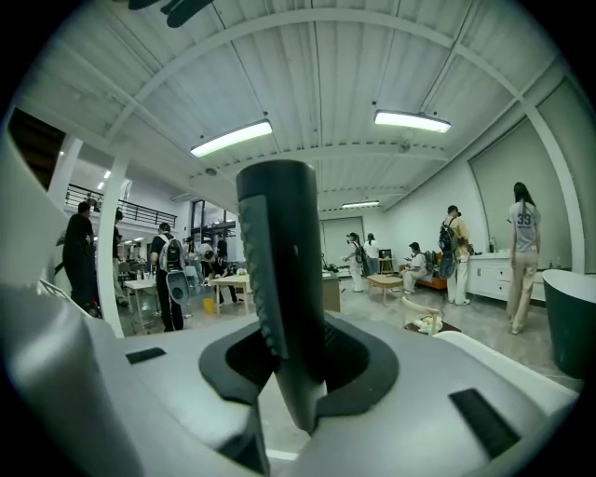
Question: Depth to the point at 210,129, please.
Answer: About 1.49 m.

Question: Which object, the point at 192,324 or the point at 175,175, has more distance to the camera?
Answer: The point at 175,175.

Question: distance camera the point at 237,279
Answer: About 2.20 m.

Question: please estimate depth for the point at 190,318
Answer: About 2.06 m.

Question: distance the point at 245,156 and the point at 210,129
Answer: About 0.82 m.

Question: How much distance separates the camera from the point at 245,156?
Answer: About 2.26 m.

